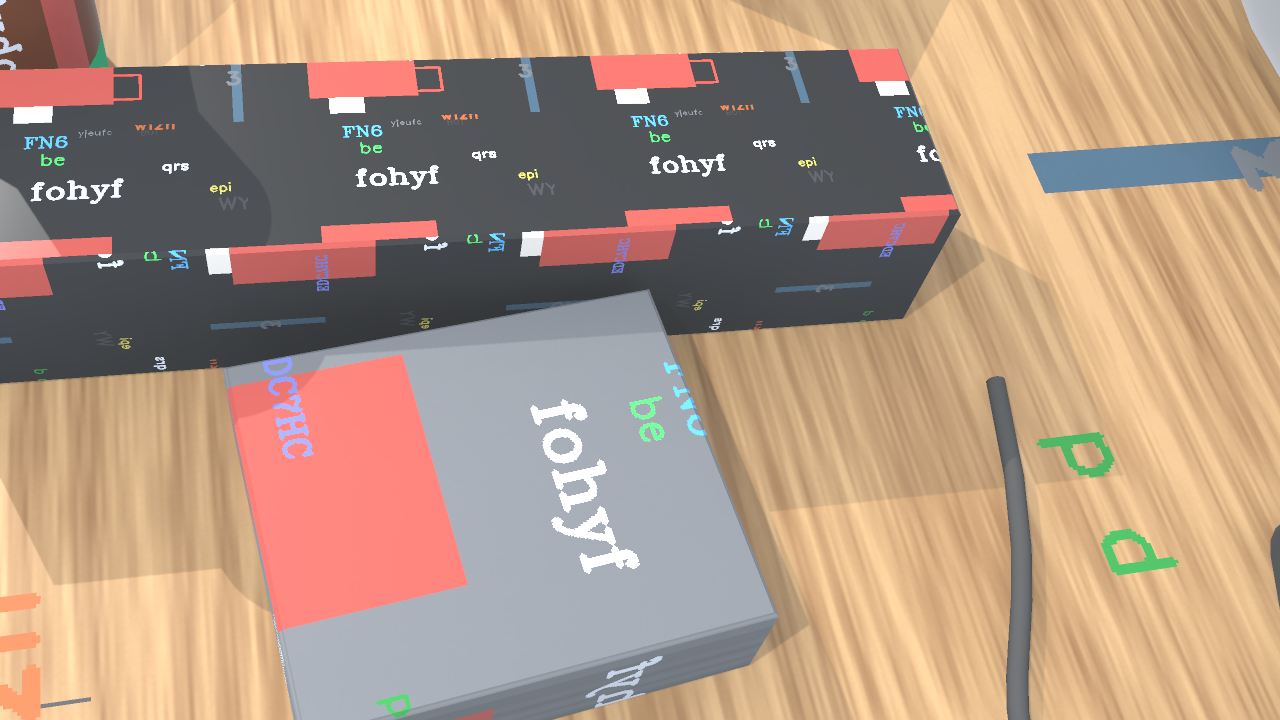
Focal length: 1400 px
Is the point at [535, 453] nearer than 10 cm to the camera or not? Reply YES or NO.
NO

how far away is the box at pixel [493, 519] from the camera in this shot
23.8 cm

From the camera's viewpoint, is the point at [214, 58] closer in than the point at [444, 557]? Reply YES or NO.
NO

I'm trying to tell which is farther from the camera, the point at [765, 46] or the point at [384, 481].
the point at [765, 46]

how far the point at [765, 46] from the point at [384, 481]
16.3 cm

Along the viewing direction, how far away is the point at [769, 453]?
28.3 cm

